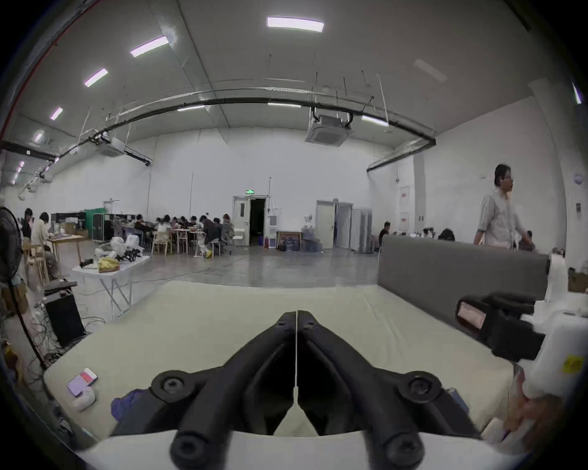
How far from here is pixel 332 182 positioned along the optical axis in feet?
23.882

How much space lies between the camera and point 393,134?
6163 mm

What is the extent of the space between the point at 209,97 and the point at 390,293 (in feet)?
21.367

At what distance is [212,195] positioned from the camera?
675.5 centimetres

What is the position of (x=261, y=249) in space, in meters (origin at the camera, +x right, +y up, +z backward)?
(-1.216, -0.544, -6.636)

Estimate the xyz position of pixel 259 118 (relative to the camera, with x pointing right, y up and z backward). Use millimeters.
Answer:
(-1375, 4698, -6059)

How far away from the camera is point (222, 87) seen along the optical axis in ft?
12.803

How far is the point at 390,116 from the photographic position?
4718mm

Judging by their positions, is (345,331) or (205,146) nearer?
(345,331)

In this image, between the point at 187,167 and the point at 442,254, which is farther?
the point at 187,167

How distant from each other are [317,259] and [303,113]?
17.702ft

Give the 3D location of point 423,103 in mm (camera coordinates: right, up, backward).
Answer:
(4110, 4173, -3570)

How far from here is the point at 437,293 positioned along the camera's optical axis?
2.815ft

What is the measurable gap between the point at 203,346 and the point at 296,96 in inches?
247.95

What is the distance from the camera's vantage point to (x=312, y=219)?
725.8 cm

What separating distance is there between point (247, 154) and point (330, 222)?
4602mm

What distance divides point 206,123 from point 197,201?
135.35 inches

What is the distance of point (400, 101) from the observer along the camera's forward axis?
385.2 centimetres

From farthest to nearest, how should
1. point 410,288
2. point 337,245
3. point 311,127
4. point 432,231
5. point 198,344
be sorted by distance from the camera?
1. point 337,245
2. point 432,231
3. point 311,127
4. point 410,288
5. point 198,344

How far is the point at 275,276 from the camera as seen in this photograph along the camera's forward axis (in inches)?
138.98

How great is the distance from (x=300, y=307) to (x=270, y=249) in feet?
18.790

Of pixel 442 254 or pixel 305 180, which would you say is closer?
pixel 442 254

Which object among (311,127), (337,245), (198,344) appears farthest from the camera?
(337,245)
